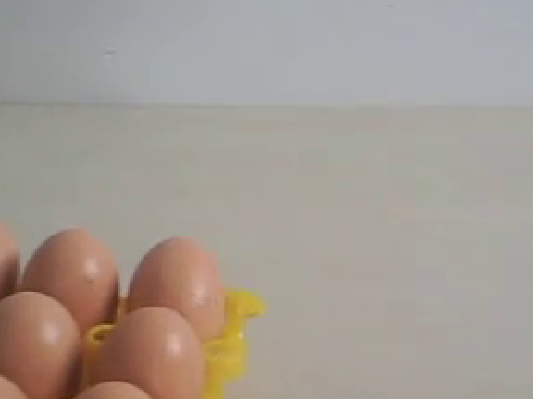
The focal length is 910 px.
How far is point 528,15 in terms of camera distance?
2.174ft

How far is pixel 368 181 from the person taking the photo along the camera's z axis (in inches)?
23.68

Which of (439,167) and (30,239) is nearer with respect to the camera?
(30,239)

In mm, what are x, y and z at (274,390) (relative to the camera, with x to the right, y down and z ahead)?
(4, 88, 417)

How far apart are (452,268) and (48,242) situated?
229 mm

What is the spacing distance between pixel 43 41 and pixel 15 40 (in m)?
0.020

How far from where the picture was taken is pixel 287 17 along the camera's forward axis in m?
0.667

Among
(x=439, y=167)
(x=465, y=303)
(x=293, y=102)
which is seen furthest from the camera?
(x=293, y=102)

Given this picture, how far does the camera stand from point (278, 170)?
61.4 centimetres

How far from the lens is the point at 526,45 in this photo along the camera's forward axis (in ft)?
2.213

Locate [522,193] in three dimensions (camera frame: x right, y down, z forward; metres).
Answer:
(0.166, -0.004, 0.587)

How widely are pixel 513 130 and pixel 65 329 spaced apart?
0.429 metres

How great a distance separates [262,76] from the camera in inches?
27.24

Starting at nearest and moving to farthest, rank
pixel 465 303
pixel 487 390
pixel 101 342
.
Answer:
pixel 101 342, pixel 487 390, pixel 465 303

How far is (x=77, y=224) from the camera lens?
0.548 meters

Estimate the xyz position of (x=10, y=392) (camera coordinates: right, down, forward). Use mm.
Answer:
(-87, 66, 312)

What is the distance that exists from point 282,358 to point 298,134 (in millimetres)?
263

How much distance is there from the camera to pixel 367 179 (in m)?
0.602

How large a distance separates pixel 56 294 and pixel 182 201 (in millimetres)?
202

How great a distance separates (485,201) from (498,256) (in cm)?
6.5

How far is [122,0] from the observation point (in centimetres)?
66.3

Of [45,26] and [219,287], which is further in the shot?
[45,26]
